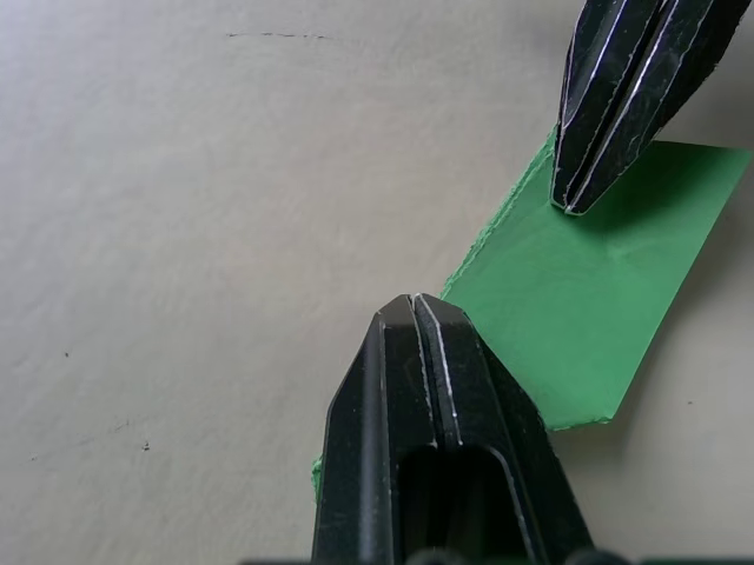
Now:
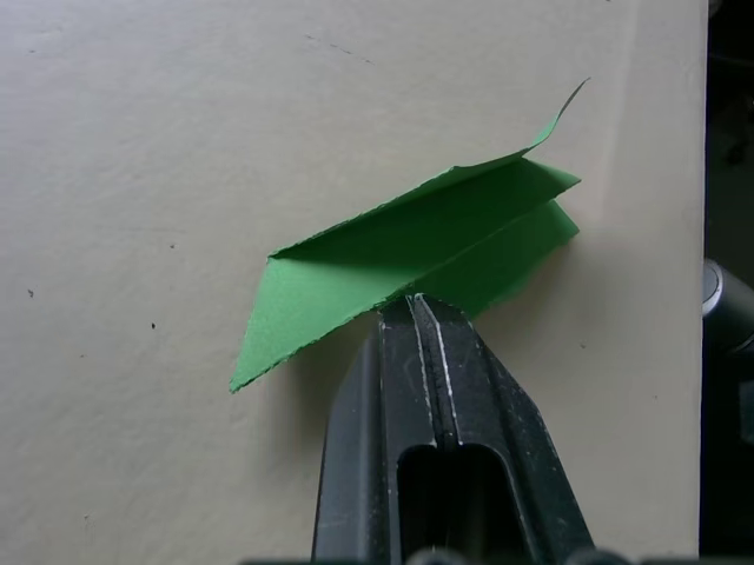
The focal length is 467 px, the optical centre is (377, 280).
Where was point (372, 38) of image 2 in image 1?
[315, 0]
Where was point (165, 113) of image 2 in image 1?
[75, 234]
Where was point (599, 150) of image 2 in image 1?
hidden
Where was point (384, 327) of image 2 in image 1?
on the gripper
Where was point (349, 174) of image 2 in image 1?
[350, 227]
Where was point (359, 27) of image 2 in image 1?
out of view
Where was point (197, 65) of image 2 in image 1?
[96, 141]
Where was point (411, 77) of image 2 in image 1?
[386, 36]
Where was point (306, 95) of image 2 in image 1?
[255, 125]
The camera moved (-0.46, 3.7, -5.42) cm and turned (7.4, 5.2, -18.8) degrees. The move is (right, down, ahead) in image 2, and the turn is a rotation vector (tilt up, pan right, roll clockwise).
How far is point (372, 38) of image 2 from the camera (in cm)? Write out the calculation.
Same point in image 1: (315, 0)
Lens distortion: small
Without the rotation = (315, 0) rotated by (-7.4, -5.2, 18.8) degrees = (357, 63)
Disparity in y = 63 − 38 = 25 px
Pixels from centre = 63 − 280 = -217 px
Depth = (focal length × move down − pixels from centre × move ahead) ÷ disparity = (467 × 3.7 − (-217) × (-5.42)) ÷ 25 = (1727.9 − 1176.14) ÷ 25 = 551.76 ÷ 25 = 22.1 cm
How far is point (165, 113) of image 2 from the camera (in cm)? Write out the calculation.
Same point in image 1: (75, 234)
Lens distortion: small
Without the rotation = (75, 234) rotated by (-7.4, -5.2, 18.8) degrees = (41, 186)
Disparity in x = 41 − 165 = -124 px
Pixels from centre = 41 − 377 = -336 px
Depth = (focal length × move right − pixels from centre × move ahead) ÷ disparity = (467 × (-0.46) − (-336) × (-5.42)) ÷ (-124) = (-214.82 − 1821.12) ÷ (-124) = -2035.94 ÷ (-124) = 16.4 cm
